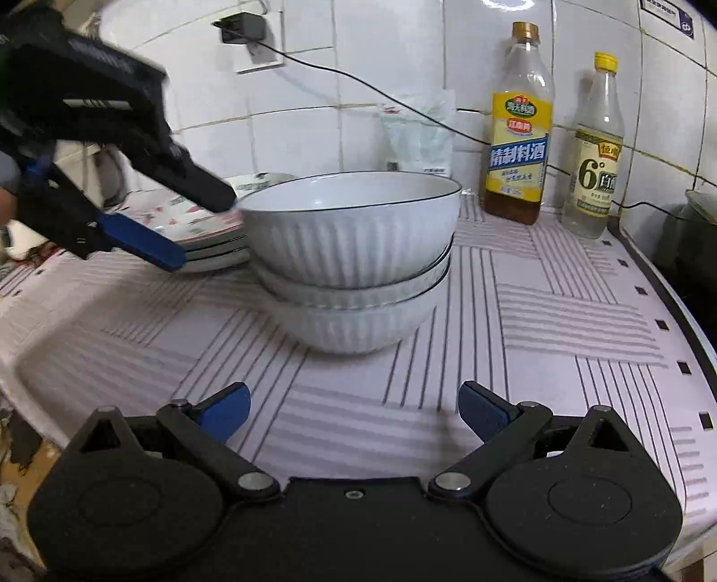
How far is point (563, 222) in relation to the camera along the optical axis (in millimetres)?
371

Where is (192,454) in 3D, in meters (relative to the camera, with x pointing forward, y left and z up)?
(0.065, 0.037, -0.033)

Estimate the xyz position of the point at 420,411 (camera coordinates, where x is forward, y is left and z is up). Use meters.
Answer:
(0.176, -0.037, -0.056)

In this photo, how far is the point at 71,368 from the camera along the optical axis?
20.4cm

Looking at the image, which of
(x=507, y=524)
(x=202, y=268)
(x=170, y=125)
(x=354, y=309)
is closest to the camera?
(x=507, y=524)

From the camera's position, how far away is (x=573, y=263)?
0.298 m

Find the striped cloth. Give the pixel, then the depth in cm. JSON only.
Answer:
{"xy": [516, 314], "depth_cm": 23.7}

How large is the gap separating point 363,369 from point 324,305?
6.5 centimetres

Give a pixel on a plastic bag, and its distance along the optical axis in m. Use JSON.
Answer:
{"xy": [421, 134], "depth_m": 0.374}

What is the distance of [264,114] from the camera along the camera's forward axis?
0.445 metres

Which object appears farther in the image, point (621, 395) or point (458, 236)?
point (458, 236)

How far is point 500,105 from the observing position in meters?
0.307

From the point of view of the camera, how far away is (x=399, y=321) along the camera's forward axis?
166 millimetres

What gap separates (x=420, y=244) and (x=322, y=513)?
115 mm

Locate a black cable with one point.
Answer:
[367, 84]

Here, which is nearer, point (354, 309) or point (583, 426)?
point (583, 426)

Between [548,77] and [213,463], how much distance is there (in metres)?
0.452

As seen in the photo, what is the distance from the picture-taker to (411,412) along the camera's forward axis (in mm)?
176

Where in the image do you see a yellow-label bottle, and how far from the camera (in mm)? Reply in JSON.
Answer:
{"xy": [520, 134], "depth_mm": 313}

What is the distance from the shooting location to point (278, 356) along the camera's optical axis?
0.213m

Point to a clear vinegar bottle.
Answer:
[596,161]

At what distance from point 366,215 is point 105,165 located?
28.71 inches
